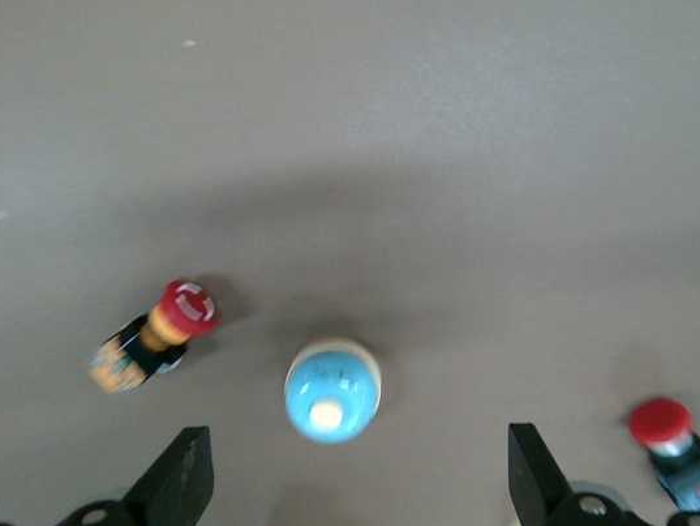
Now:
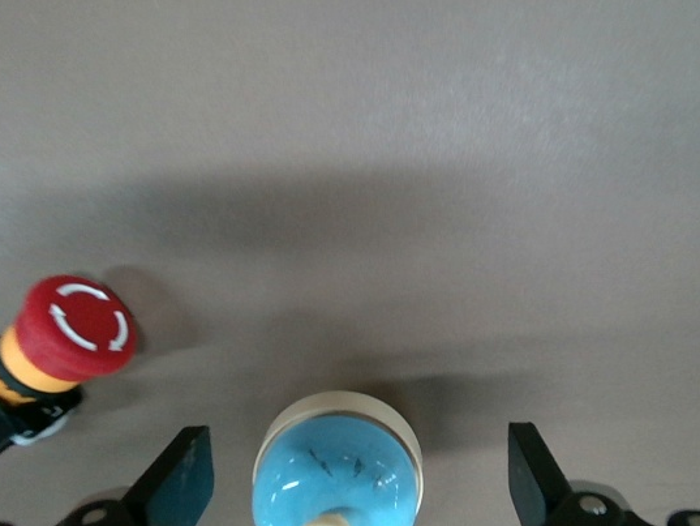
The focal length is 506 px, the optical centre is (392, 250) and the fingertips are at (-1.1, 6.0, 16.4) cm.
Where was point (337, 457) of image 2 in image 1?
[330, 372]
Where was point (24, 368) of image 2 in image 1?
[161, 331]
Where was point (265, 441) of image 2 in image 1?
[290, 369]
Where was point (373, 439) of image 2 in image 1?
[351, 363]
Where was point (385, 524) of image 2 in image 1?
[357, 406]
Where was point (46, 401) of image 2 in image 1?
[172, 348]
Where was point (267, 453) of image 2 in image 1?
[291, 375]
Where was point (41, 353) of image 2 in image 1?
[170, 322]
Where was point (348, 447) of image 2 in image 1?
[336, 367]
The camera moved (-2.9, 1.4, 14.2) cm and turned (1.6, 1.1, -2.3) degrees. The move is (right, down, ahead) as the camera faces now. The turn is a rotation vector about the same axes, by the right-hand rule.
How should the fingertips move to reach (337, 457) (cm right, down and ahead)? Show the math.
Match in image 1: (330, 372)
Lens distortion: small
Corrected for the turn = (330, 372) rotated by (-1.6, -1.1, 2.3) degrees = (314, 385)
Shift in y = 385 - 457 = -72 px
Pixels from centre = 385 - 250 = 135 px
Depth = (focal length * move down - pixels from centre * move ahead) / shift = (506 * 1.4 - 135 * 14.2) / (-72) = (708.4 - 1917) / (-72) = -1208.6 / (-72) = 16.8 cm
Right of the camera = (x - centre x) * depth / focal length = (337 - 392) * 16.8 / 506 = -1.8 cm
Down from the camera = (y - centre y) * depth / focal length = (457 - 250) * 16.8 / 506 = 6.9 cm
From the fingertips = (right, down, depth) - fingertips = (-1.8, 6.9, 16.8) - (-1.1, 6.0, 16.4) = (-0.7, 0.9, 0.4) cm
Between the fingers? yes
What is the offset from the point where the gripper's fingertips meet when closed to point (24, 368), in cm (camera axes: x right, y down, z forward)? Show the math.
Match in image 1: (161, 331)
Lens distortion: small
Corrected for the turn = (161, 331) rotated by (-1.6, -1.1, 2.3) degrees = (145, 337)
Shift in x = 145 - 24 = 121 px
Pixels from centre = 145 - 392 = -247 px
Depth = (focal length * move right - pixels from centre * move ahead) / shift = (506 * (-2.9) - (-247) * 14.2) / 121 = (-1467.4 - (-3507.4)) / 121 = 2040 / 121 = 16.9 cm
Right of the camera ≈ -12.5 cm
Down from the camera ≈ 4.0 cm
From the fingertips = (right, down, depth) - fingertips = (-12.5, 4.0, 16.9) - (-1.1, 6.0, 16.4) = (-11.4, -2.0, 0.5) cm
Between the fingers? no
